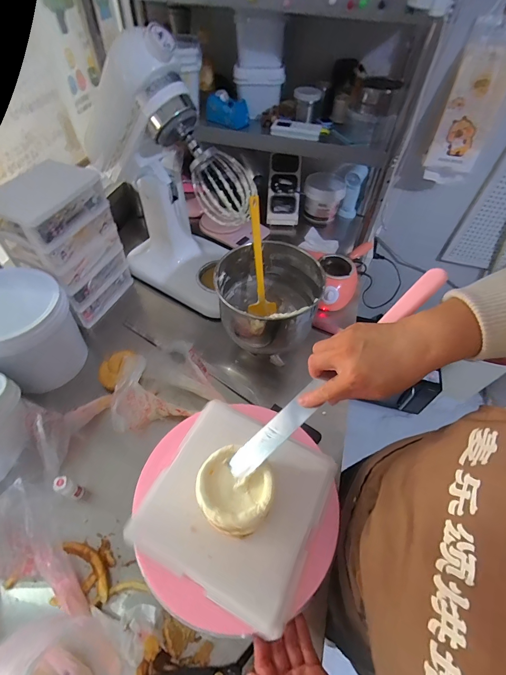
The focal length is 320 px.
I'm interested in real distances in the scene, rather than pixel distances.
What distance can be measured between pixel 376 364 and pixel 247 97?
821 millimetres

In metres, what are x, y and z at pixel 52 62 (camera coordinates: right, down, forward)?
(-0.475, -0.651, 0.761)

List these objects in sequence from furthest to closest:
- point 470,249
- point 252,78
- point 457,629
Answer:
point 470,249
point 252,78
point 457,629

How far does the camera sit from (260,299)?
0.736m

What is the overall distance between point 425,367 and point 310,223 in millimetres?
886

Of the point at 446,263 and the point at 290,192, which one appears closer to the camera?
the point at 290,192

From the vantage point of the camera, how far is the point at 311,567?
0.415 meters

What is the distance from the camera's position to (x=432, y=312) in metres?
0.336

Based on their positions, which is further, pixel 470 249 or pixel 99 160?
pixel 470 249

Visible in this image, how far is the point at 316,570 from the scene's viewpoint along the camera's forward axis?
41.4 cm

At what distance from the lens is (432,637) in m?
0.242

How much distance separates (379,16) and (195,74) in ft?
1.390

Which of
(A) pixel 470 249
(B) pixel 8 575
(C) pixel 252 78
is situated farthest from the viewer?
(A) pixel 470 249

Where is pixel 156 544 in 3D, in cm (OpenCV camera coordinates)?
(-12.4, 26.8, 41.6)

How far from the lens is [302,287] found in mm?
763

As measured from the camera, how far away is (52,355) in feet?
2.088

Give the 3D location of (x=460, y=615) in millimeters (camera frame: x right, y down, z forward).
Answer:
(150, 201, 232)

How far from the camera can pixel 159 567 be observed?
1.380 ft

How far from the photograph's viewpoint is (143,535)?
42.1 cm

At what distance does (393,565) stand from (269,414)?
289 mm

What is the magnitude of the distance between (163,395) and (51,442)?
0.727 feet

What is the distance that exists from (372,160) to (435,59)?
0.814 feet
